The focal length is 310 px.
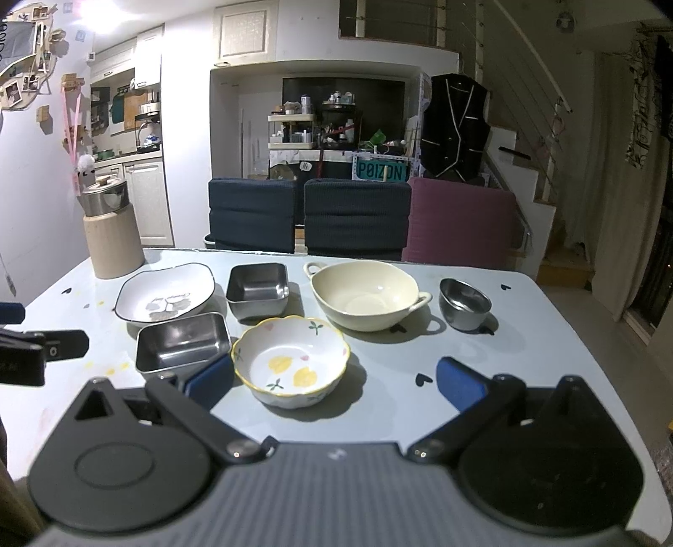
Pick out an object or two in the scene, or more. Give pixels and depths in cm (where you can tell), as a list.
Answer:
- small steel bowl (464, 303)
- cream two-handled bowl (366, 293): 57.0 cm
- steel lid (105, 199): 51.6 cm
- white leaf-print plate (165, 297): 53.2 cm

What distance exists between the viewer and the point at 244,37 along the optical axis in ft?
4.89

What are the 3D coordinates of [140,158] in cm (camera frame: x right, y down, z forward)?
(-157.0, -102.9, 197.7)

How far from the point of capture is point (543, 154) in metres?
1.71

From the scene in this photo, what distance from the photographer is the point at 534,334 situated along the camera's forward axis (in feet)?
1.55

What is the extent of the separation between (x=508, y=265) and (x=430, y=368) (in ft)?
6.68

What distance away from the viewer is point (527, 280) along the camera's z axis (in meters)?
0.64

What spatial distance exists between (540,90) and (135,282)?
2433mm

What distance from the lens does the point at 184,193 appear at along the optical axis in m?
2.08

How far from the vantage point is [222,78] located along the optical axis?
5.913 ft

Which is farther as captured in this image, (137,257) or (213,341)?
(137,257)

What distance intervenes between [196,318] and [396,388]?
11.61 inches

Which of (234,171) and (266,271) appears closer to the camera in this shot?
(266,271)

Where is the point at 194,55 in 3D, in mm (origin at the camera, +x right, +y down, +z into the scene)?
(-989, -1604, 1550)

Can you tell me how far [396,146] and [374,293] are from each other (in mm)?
1714

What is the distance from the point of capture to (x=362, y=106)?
206.7 cm

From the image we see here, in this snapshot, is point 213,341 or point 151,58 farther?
point 151,58

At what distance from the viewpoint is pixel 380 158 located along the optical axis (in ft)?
6.25
